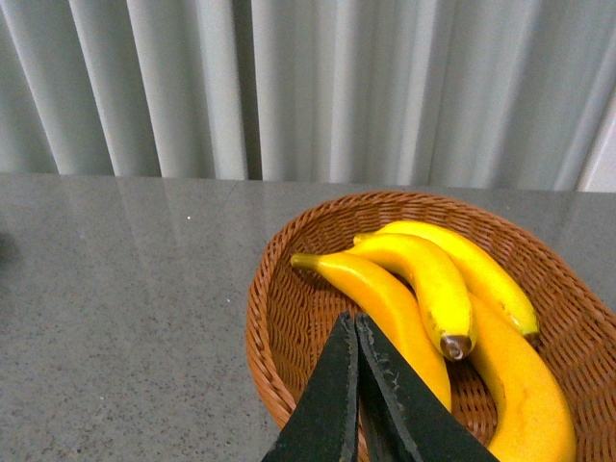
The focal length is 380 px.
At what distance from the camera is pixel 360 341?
8.5 centimetres

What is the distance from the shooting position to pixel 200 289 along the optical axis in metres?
0.40

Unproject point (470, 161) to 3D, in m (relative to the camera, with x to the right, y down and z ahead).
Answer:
(0.269, -0.124, 0.635)

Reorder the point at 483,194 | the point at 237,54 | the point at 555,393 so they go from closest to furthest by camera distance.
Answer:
1. the point at 555,393
2. the point at 237,54
3. the point at 483,194

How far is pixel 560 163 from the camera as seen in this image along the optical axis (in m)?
0.62

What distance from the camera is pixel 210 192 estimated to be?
60.8cm

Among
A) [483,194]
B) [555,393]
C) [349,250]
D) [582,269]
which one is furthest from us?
[483,194]

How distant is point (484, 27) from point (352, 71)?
7.53 inches

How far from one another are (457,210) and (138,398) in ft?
1.15

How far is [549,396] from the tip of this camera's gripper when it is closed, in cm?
20.5

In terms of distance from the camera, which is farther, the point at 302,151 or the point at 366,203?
the point at 302,151

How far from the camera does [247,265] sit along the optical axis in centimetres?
43.3

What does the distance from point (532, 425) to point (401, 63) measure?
0.50m

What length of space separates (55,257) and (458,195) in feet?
1.87

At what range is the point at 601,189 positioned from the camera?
2.016 ft

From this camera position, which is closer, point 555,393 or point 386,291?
point 555,393

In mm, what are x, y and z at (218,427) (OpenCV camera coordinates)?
(-63, 134, 265)

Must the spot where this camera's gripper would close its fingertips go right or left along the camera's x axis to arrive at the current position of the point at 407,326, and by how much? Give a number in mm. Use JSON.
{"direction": "right", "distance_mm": 65}

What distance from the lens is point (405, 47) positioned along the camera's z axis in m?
0.55

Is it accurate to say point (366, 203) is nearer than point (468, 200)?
Yes

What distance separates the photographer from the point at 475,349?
11.25 inches

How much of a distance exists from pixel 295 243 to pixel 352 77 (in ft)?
1.04

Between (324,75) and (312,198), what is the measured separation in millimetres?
187

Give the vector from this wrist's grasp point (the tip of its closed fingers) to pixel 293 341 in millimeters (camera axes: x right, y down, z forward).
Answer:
(-20, 60, 199)

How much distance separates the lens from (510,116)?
22.92 inches

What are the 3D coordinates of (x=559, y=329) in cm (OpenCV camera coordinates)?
(19.8, 7.4, 30.0)

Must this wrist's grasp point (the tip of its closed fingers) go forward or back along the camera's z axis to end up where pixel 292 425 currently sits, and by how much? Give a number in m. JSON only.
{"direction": "back", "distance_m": 0.038}
